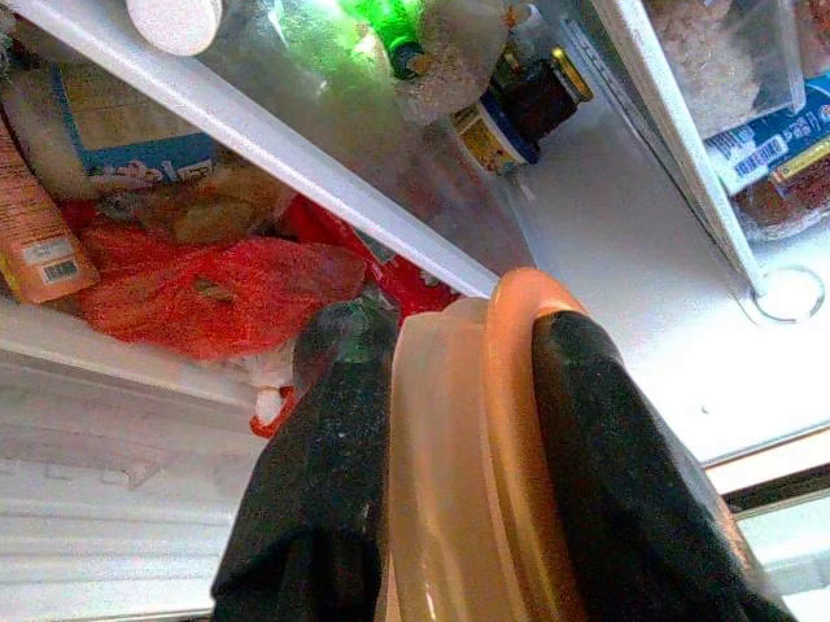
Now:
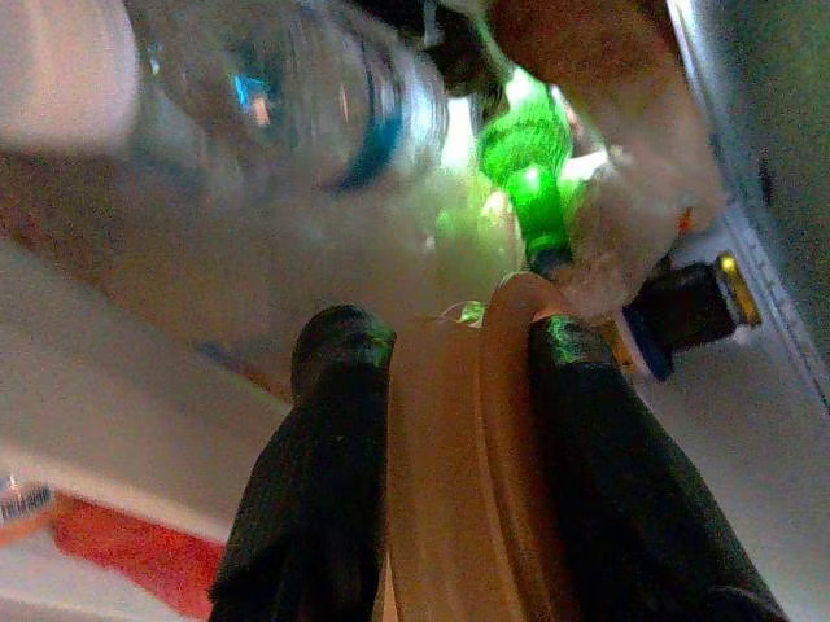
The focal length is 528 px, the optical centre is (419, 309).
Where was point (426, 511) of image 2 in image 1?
moved
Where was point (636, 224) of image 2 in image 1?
[470, 23]
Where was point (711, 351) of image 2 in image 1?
[566, 131]
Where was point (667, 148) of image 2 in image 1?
out of view
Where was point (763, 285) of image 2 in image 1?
[594, 68]
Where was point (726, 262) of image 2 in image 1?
[556, 52]
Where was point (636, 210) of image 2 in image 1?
[467, 11]
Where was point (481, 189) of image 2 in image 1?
[343, 19]
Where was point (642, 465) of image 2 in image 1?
on the gripper
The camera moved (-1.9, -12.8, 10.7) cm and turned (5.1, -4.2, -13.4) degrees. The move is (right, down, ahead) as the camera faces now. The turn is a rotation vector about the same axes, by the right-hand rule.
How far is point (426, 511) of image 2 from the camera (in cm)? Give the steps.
Same point in image 1: it moved, so can't triangulate
Depth ~ 6.9 cm
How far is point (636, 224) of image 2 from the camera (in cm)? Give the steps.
Same point in image 1: (470, 23)
Lens distortion: small
Without the rotation = (470, 23) rotated by (-5.1, 4.2, 13.4) degrees = (564, 100)
Parallax in y = 100 - 224 = -124 px
Pixels from centre = 100 - 309 = -209 px
Depth = (focal length * move down - pixels from centre * move ahead) / parallax = (528 * (-12.8) - (-209) * 10.7) / (-124) = (-6758.4 - (-2236.3)) / (-124) = -4522.1 / (-124) = 36.5 cm
